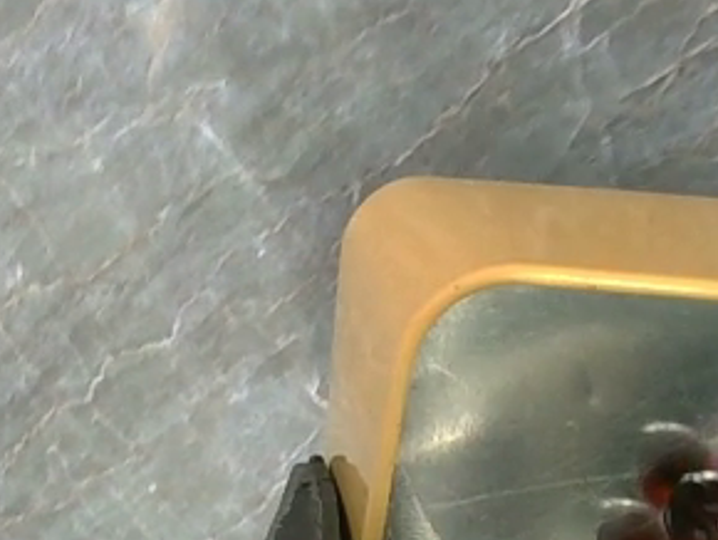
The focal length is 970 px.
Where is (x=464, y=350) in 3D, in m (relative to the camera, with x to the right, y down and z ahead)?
(0.020, 0.015, 0.180)

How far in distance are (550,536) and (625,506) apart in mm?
16

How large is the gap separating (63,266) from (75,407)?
0.116ft

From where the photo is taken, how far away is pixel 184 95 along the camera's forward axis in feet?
0.747

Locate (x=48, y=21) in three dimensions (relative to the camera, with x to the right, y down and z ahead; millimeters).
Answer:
(-72, -57, 232)

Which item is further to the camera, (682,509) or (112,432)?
(112,432)

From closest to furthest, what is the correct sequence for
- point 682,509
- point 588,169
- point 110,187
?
point 682,509
point 588,169
point 110,187

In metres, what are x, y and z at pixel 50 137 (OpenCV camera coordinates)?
(-0.073, -0.031, 0.235)

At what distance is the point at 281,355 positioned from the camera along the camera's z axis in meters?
0.231

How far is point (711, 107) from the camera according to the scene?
0.206 metres

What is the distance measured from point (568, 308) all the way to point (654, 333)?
0.018m

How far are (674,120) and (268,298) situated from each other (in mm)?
98

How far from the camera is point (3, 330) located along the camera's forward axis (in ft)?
0.801

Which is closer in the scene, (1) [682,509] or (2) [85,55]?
(1) [682,509]

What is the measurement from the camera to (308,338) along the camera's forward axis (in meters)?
0.229

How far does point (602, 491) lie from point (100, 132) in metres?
0.140

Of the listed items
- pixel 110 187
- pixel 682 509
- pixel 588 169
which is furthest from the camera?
pixel 110 187

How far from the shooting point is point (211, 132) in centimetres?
22.8

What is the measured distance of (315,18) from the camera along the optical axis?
22.0 cm

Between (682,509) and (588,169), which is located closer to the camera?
(682,509)

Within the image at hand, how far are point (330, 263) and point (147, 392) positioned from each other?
57 millimetres

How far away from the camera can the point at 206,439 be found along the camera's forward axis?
237 millimetres

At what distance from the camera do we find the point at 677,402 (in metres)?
0.184
